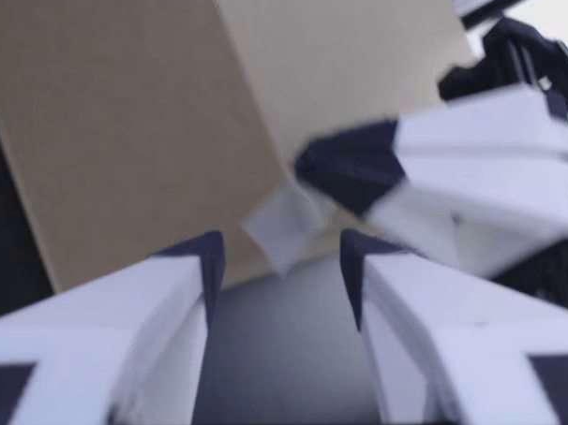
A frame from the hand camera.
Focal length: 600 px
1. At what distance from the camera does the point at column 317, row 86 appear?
The point at column 317, row 86 sits about 22.6 centimetres away.
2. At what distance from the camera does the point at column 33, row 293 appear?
The point at column 33, row 293 sits about 23.7 centimetres away.
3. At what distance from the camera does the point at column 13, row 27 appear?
The point at column 13, row 27 sits about 24.0 centimetres away.
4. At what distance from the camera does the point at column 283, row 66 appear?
The point at column 283, row 66 sits about 20.9 centimetres away.
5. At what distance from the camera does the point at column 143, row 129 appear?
The point at column 143, row 129 sits about 21.1 centimetres away.
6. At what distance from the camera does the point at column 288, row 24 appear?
The point at column 288, row 24 sits about 22.5 centimetres away.
